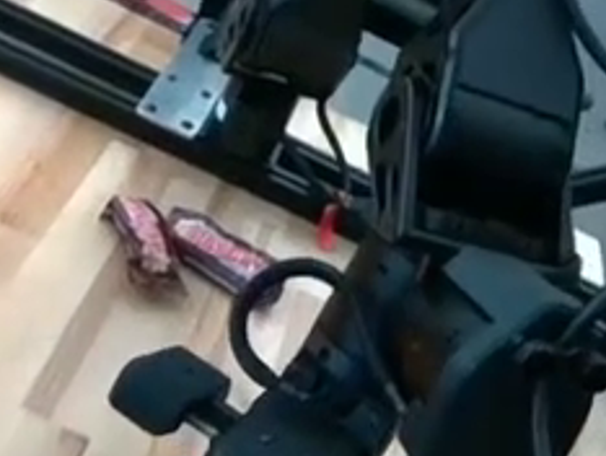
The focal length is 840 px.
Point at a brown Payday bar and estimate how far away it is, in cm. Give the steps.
Position in the image: (133, 216)
Opposite edges: (124, 198), (164, 294)
Size in pixels = √((164 − 124)² + (294 − 198)²) = 104 px
Real size ≈ 7.4 cm
Depth = focal length × real size ÷ size in pixels = 840 × 7.4 ÷ 104 = 59.8 cm
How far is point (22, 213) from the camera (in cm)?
56.3
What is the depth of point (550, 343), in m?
0.271
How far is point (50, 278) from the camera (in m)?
0.535
